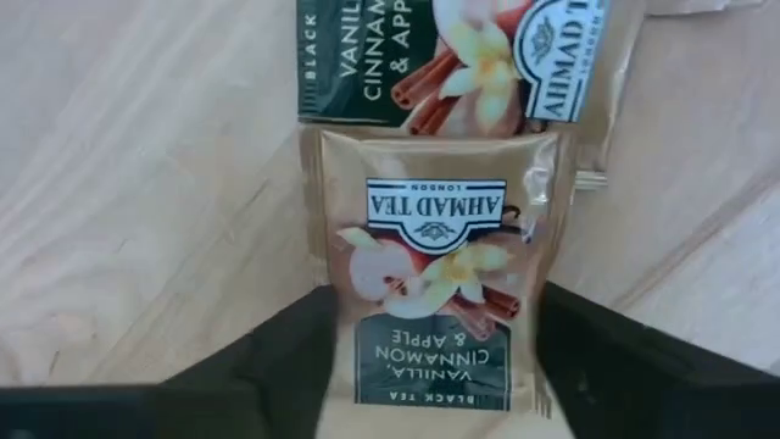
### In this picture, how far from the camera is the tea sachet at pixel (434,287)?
Approx. 86 millimeters

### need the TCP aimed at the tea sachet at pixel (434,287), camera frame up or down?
Up

